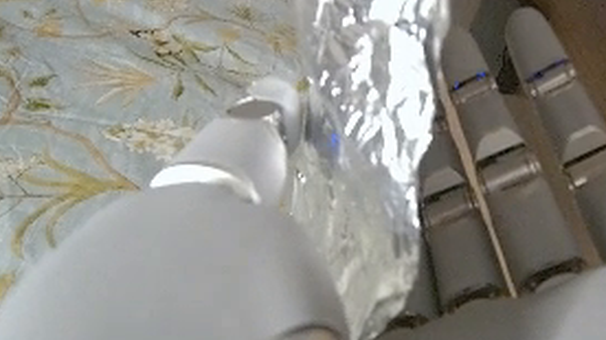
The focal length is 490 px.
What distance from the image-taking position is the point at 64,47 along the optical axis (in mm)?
791

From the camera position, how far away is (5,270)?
51.6cm

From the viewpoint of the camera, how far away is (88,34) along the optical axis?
0.828 m

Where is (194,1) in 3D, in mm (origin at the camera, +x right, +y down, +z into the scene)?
(-180, -278, 949)

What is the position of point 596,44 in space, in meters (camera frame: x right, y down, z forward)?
(0.194, -0.077, 0.290)

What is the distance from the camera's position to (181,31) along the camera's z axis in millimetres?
875

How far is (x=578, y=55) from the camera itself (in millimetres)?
308

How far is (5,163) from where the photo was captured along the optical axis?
60.8 cm

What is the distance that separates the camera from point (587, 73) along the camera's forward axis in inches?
11.69

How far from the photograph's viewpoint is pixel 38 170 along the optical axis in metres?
0.609
